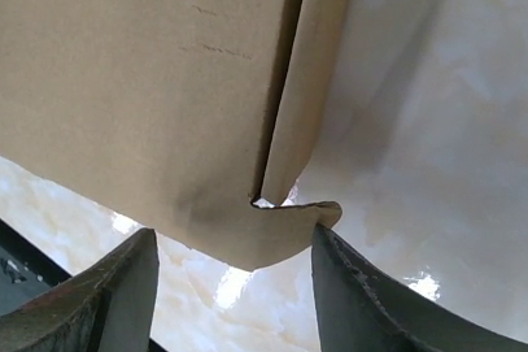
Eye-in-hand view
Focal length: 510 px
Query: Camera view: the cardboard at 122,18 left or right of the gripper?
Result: For the cardboard at 122,18, it's left.
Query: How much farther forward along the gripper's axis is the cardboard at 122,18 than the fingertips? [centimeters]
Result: Roughly 3.3 centimeters ahead of the tips.
